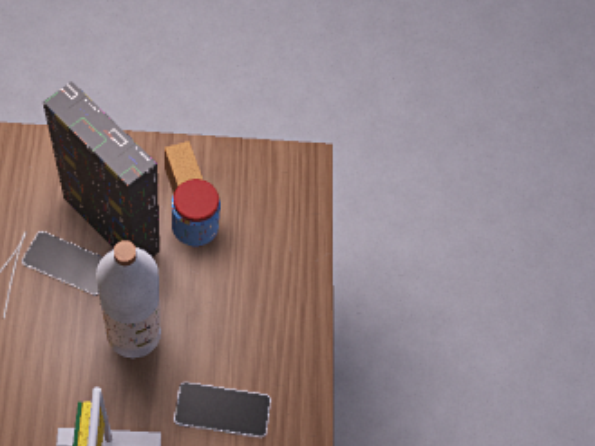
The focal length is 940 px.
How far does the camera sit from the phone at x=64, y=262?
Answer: Around 5.1ft.
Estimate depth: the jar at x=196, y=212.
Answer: It's 5.0ft away.
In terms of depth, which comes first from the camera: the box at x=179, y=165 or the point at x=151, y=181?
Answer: The point at x=151, y=181 is closest.
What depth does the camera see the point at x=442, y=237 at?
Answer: Roughly 7.9ft from the viewpoint.
